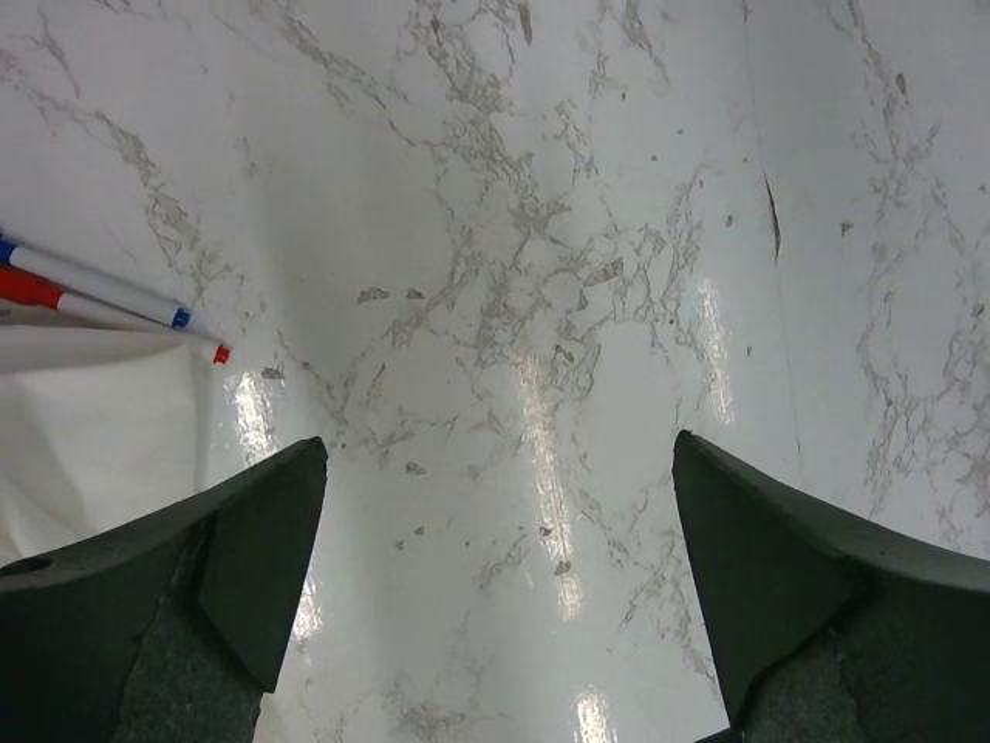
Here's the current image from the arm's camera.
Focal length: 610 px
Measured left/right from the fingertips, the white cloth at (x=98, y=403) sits 6.1 in to the left.
